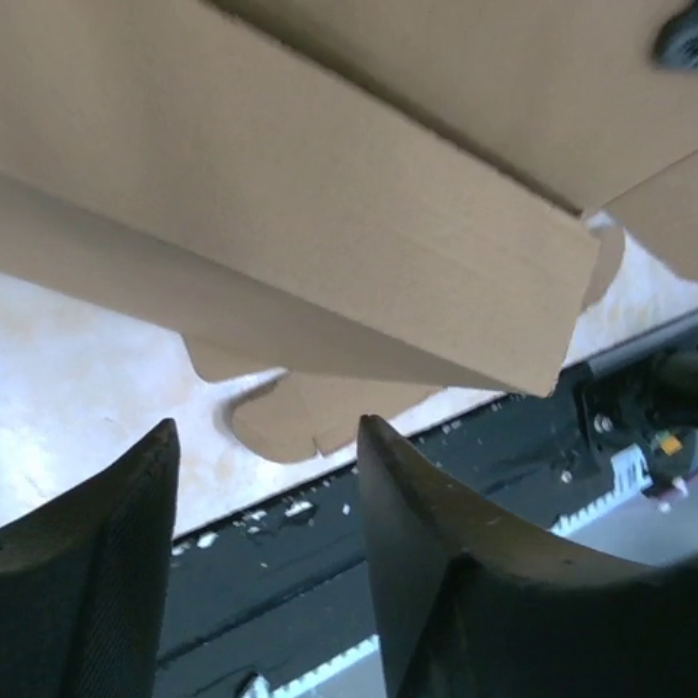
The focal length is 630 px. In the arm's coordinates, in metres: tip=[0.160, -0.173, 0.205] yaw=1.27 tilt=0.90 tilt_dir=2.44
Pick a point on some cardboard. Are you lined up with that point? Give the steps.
Cardboard: pixel (310, 233)
Spot straight below the gripper: (99, 362)
Gap right in the image ~ 0.017 m
Gap up in the image ~ 0.048 m
Image right, in the arm's axes = (cos(yaw), sin(yaw)) = (cos(1.27), sin(1.27)) = (0.296, 0.955)
Image up, in the arm's axes = (-sin(yaw), cos(yaw)) = (-0.955, 0.296)
Move = gap right * image right + gap up * image up = 0.017 * (0.296, 0.955) + 0.048 * (-0.955, 0.296) = (-0.041, 0.030) m
New position = tip + move = (0.160, -0.173) + (-0.041, 0.030) = (0.119, -0.143) m
Length of the move = sqrt((-0.041)**2 + 0.030**2) = 0.051 m
Lined up (within 0.02 m)? 0.051 >= 0.02, so no
